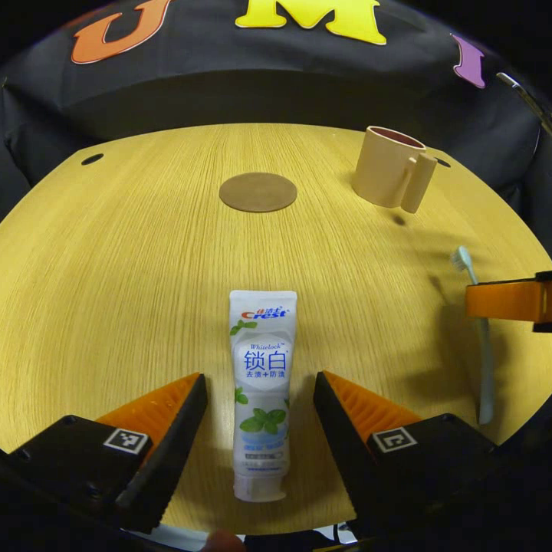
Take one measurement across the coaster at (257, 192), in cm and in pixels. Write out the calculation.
Actual size ~ 8.4 cm
Edges: (218, 192), (297, 192)
Size in the image = 297 - 218 = 79 px
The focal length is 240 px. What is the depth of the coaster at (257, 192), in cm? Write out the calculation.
Depth = focal length * actual size / size in the image = 240 * 8.4 / 79 = 25.5 cm
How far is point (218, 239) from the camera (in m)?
0.201
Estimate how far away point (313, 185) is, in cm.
25.9
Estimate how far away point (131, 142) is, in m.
0.367
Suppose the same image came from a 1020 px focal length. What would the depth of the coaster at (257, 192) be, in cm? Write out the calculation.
Depth = focal length * actual size / size in the image = 1020 * 8.4 / 79 = 108.5 cm
